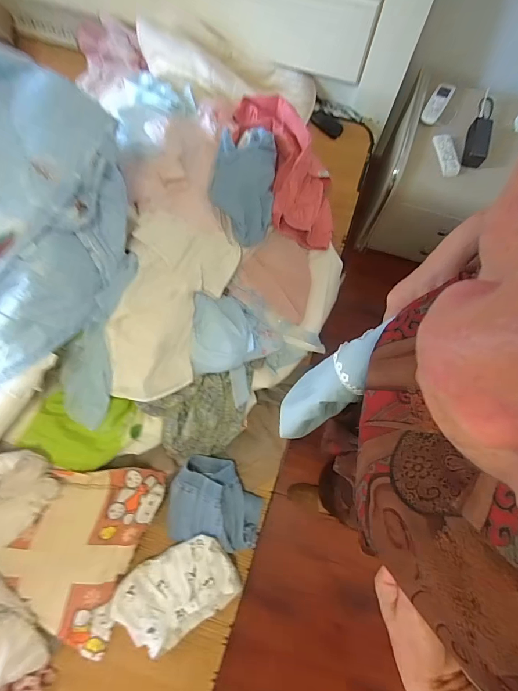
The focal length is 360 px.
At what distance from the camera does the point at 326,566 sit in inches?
44.61

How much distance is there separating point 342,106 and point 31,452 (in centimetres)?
126.0

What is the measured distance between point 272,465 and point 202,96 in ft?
3.373

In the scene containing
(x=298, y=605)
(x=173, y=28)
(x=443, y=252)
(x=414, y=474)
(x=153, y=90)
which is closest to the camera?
(x=414, y=474)

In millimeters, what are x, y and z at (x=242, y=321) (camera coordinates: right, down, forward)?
(-40, -56, 866)

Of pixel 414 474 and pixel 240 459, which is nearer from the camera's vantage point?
pixel 414 474

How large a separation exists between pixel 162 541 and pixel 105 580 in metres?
0.141

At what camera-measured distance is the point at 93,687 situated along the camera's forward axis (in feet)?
2.486

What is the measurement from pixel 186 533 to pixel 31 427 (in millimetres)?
402

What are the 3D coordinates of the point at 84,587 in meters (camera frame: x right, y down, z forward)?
(-0.366, 0.508, 0.757)

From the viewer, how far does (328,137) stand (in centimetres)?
110.7

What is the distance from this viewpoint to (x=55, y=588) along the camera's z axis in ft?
2.467

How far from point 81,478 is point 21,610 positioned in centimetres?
32.7

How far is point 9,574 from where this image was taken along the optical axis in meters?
0.707

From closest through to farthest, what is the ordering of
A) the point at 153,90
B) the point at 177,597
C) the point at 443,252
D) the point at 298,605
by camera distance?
the point at 443,252, the point at 177,597, the point at 153,90, the point at 298,605

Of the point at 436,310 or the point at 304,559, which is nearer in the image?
the point at 436,310

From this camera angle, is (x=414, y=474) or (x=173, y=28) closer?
(x=414, y=474)

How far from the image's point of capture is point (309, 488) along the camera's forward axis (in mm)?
1229

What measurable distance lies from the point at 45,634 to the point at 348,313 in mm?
1185

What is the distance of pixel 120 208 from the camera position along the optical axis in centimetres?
71.9

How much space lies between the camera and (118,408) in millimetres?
740

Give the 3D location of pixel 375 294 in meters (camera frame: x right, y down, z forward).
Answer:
(0.413, -0.180, 1.281)

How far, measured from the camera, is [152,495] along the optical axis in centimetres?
78.1
